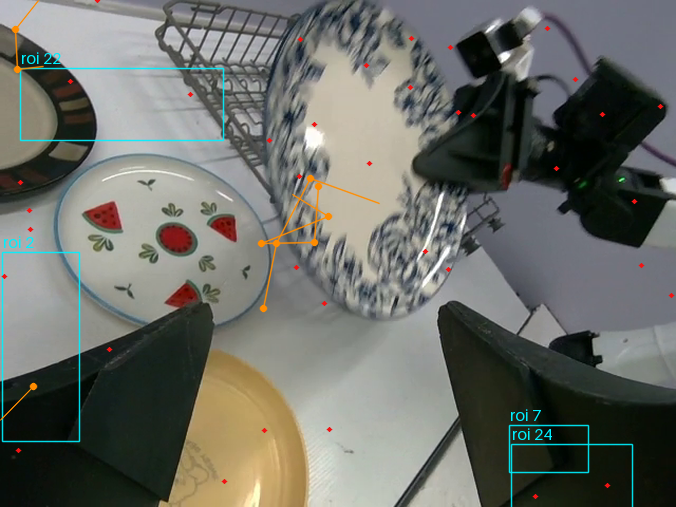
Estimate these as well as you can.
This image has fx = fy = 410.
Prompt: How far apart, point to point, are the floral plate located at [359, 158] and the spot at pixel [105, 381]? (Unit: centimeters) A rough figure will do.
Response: 23 cm

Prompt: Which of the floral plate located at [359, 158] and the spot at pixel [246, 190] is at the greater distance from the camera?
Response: the spot at pixel [246, 190]

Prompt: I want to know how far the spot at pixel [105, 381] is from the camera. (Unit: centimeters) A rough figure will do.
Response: 8 cm

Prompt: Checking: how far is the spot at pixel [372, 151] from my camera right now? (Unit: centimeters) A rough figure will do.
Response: 29 cm

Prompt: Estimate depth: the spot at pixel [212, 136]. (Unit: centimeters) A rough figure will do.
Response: 54 cm

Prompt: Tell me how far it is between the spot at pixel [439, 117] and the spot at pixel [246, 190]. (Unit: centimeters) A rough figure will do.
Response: 28 cm

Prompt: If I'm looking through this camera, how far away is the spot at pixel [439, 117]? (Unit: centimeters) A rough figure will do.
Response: 34 cm

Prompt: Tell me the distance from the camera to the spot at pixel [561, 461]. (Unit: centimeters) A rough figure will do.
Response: 7 cm

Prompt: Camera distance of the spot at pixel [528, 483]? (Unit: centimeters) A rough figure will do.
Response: 8 cm

